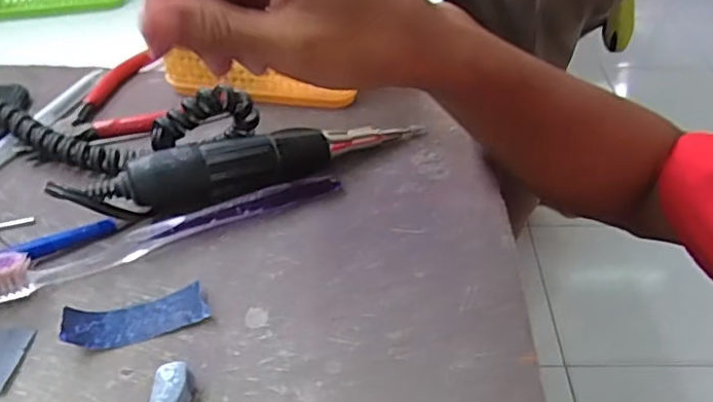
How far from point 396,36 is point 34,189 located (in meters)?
0.22

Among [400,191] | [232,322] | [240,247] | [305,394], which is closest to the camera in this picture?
[305,394]

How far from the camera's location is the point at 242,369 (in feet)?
0.82

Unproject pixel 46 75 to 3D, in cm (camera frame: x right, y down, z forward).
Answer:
(-21.0, -8.5, 42.6)

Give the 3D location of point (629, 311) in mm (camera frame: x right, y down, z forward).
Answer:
(565, 228, 1205)

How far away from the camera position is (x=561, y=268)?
1.24m

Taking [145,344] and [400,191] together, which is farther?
[400,191]

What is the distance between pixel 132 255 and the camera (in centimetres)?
29.7

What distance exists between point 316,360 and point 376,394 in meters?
0.03

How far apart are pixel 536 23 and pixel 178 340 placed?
70.9cm

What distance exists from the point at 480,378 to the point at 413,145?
16.6cm

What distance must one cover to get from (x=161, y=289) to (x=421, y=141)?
0.18m

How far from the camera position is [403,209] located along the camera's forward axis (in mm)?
326

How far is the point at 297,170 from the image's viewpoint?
333mm

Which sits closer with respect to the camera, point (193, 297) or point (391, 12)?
point (391, 12)

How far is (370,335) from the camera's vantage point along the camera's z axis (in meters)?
0.26

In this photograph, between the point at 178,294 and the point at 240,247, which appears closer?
the point at 178,294

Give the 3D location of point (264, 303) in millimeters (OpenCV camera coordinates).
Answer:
(-42, 47, 277)

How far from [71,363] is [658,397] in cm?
109.1

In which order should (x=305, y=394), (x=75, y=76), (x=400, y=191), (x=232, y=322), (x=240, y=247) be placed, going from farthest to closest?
1. (x=75, y=76)
2. (x=400, y=191)
3. (x=240, y=247)
4. (x=232, y=322)
5. (x=305, y=394)

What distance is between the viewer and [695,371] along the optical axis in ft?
3.54

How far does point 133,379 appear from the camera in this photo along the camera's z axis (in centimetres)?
24.8

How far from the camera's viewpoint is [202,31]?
9.31 inches
